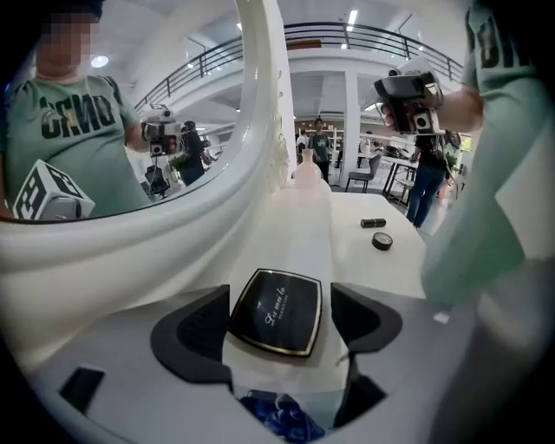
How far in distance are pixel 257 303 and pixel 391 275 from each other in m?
0.263

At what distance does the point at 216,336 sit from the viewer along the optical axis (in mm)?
72

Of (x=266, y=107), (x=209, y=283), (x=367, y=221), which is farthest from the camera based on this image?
(x=367, y=221)

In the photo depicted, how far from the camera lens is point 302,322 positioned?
8.1 centimetres

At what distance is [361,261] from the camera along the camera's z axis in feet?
0.798

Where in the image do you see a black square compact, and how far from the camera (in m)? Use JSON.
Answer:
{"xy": [278, 311], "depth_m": 0.089}

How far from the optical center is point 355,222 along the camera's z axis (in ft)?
1.180

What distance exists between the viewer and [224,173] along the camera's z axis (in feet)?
0.449

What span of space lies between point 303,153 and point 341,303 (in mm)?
357

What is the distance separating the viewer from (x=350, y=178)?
6.757ft

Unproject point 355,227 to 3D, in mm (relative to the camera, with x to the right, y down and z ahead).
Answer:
(215, 17, 338)

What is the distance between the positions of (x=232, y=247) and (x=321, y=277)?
10.0cm

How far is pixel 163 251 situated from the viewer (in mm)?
52

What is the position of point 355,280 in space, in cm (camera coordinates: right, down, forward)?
(13.9, 10.9, 21.0)

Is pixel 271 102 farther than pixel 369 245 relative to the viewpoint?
No

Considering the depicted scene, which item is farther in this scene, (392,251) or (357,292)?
(392,251)

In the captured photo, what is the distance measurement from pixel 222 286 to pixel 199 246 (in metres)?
0.043

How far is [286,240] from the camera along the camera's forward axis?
18.9 cm
